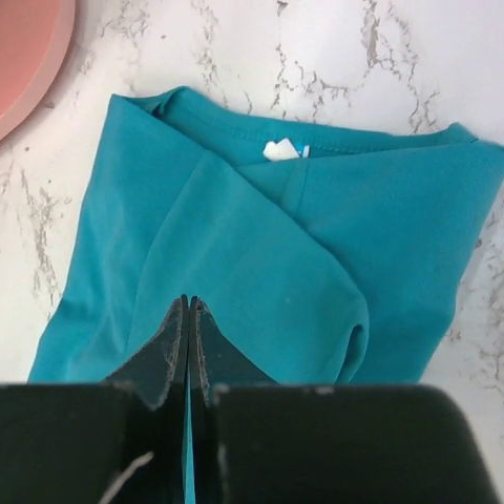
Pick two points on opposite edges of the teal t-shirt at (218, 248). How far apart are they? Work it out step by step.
Physical size: about 21.3 cm
Endpoints: (77, 230), (458, 281)
Apparent size = sqrt((458 - 77)^2 + (281 - 230)^2) = 384 px
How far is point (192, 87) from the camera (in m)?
0.26
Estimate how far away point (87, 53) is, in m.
0.31
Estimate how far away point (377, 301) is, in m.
0.19
